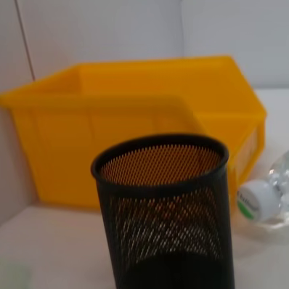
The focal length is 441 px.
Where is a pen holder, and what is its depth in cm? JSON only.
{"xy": [166, 233], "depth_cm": 24.8}
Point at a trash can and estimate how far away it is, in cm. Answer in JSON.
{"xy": [176, 284], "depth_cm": 26.2}
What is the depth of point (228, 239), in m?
0.28
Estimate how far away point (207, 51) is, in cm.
77.5
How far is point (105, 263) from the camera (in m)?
0.35
